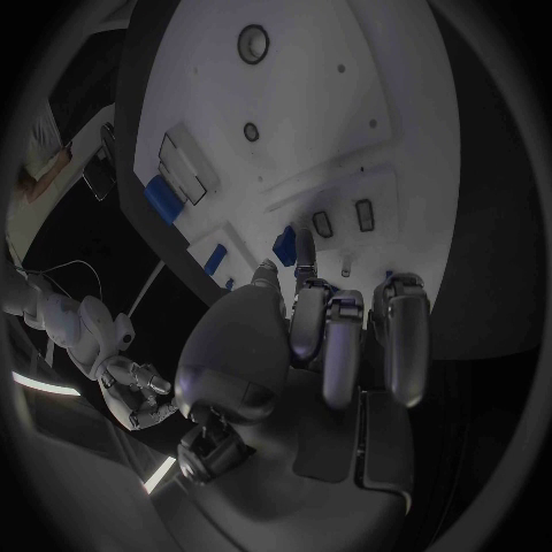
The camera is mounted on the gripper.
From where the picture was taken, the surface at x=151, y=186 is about 16 cm away.
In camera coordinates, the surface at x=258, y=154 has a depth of 11 cm.
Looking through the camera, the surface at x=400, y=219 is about 10 cm away.
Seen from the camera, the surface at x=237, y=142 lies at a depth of 11 cm.
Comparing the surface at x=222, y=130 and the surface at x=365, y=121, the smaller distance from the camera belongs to the surface at x=365, y=121.
